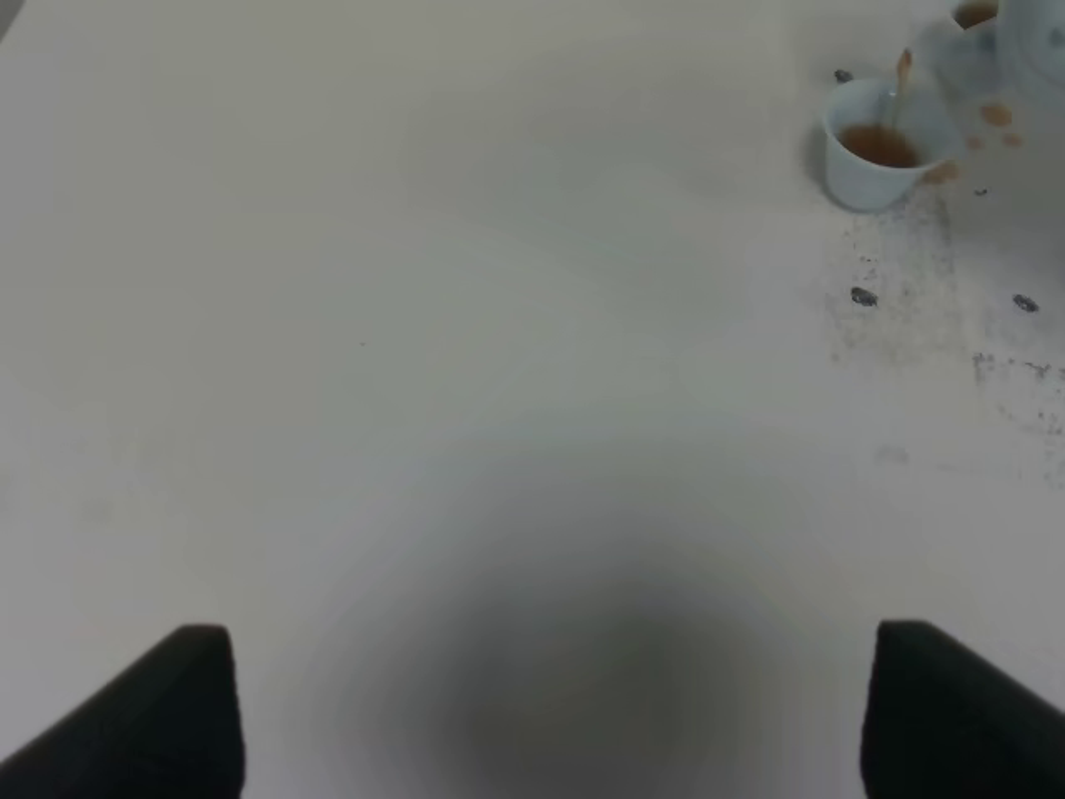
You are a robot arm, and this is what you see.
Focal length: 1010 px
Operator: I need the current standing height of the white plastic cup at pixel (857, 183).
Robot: 0.040 m
